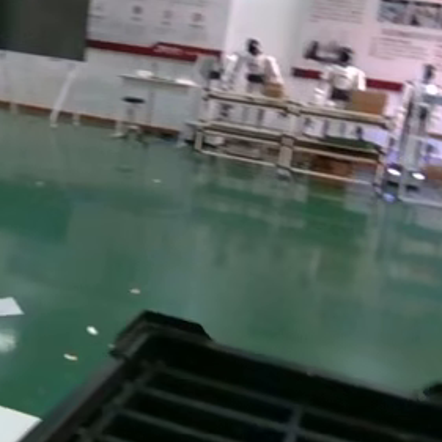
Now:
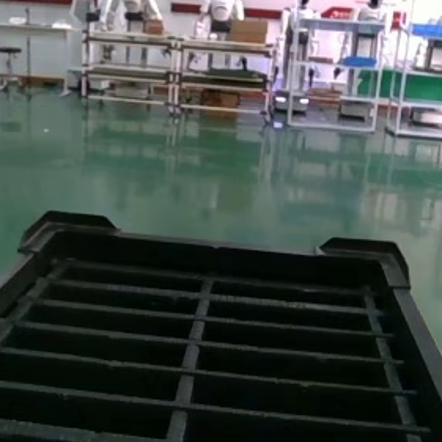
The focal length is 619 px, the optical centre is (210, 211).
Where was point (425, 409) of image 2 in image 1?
out of view
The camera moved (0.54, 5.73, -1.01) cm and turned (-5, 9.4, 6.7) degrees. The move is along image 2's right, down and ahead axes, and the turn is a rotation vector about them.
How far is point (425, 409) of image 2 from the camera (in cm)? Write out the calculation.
Same point in image 1: out of view, so can't triangulate
Depth ≈ 38.2 cm
